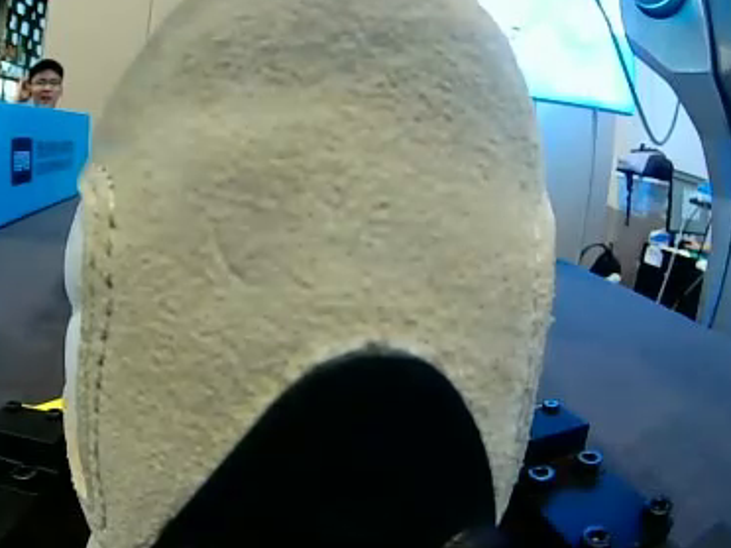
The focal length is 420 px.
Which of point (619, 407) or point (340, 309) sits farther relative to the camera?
point (619, 407)

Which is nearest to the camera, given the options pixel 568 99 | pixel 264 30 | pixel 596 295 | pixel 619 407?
pixel 264 30

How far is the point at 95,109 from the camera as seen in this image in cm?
195.7

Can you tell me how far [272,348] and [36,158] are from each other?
540 millimetres

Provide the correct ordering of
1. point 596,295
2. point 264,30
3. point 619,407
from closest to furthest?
point 264,30
point 619,407
point 596,295

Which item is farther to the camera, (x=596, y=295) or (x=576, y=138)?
(x=576, y=138)

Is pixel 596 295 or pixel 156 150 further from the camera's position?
pixel 596 295

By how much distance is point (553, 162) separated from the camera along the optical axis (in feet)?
7.89

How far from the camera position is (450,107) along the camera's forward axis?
4.5 centimetres

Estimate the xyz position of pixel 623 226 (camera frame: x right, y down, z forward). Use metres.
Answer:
(1.833, -0.263, 2.497)

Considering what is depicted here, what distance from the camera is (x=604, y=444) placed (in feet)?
0.47

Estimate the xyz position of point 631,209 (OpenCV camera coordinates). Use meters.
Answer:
(1.914, -0.382, 2.484)

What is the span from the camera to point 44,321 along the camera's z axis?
176 mm

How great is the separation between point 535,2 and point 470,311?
2115 mm

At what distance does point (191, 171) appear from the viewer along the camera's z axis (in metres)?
0.04

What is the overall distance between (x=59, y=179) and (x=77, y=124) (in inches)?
4.33

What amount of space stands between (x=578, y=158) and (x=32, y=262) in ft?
9.09

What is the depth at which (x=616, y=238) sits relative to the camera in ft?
8.38

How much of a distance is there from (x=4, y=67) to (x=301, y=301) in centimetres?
656.9

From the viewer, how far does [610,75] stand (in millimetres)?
1495

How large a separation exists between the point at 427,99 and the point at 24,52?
663.3 centimetres

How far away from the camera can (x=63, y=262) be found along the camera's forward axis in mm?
266

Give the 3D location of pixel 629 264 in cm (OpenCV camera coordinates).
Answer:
(183.3, -1.0, 244.0)
